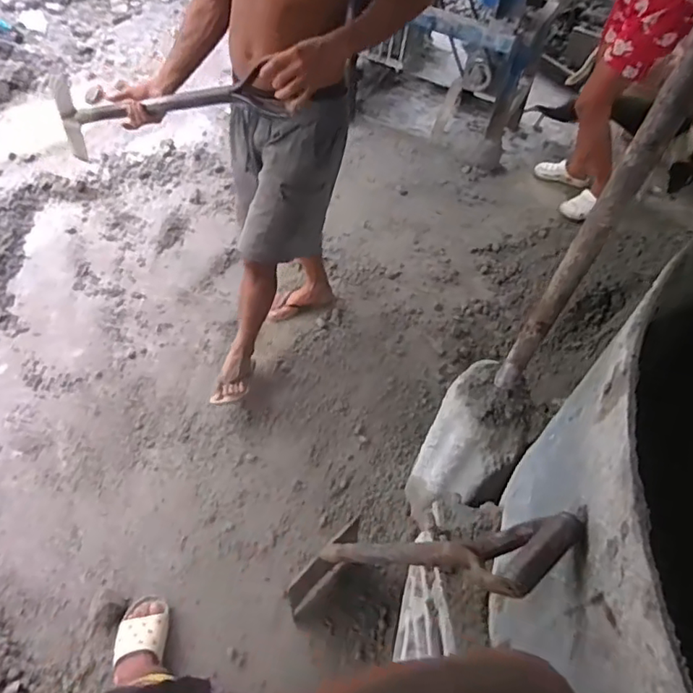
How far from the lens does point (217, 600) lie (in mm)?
1448

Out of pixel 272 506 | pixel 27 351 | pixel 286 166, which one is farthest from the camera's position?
pixel 27 351

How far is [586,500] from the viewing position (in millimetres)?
647

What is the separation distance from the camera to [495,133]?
2.678 meters

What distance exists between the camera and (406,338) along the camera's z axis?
2.104m

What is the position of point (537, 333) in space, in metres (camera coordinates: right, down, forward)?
(0.350, -0.025, 1.027)

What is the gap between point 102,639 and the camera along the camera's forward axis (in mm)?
1359

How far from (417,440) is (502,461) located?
1.974 ft

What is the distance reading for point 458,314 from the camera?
220.0 cm

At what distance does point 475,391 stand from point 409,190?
178.0 cm

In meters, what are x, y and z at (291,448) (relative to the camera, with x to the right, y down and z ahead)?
(-0.170, 0.319, 1.743)

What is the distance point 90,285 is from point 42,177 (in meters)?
0.766

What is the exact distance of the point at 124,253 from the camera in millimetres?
2267

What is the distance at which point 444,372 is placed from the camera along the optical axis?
1.998 metres

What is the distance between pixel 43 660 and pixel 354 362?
4.019ft

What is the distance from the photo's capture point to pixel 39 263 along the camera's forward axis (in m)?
2.187

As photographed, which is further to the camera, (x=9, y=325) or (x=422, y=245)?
(x=422, y=245)

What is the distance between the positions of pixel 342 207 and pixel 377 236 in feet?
0.784

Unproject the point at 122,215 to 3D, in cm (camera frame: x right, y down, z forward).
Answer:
(-96.8, -56.5, 241.8)

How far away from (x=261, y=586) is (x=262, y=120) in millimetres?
1173

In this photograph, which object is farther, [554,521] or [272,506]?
[272,506]

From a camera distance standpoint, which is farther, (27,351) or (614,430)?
(27,351)

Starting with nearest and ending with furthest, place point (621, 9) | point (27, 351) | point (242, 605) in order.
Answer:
1. point (242, 605)
2. point (27, 351)
3. point (621, 9)
